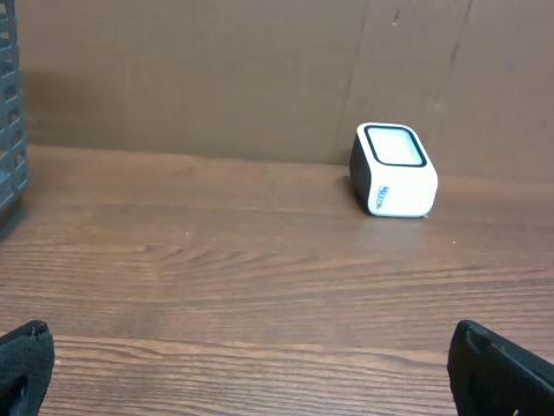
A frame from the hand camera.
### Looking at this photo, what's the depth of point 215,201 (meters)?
About 0.487 meters.

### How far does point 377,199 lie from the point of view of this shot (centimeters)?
About 48.9 centimeters.

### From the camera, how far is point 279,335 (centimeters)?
About 31.1 centimeters.

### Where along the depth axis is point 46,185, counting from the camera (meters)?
About 0.468 meters.

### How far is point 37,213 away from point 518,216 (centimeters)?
About 63.3 centimeters.

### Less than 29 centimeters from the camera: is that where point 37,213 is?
Nope.

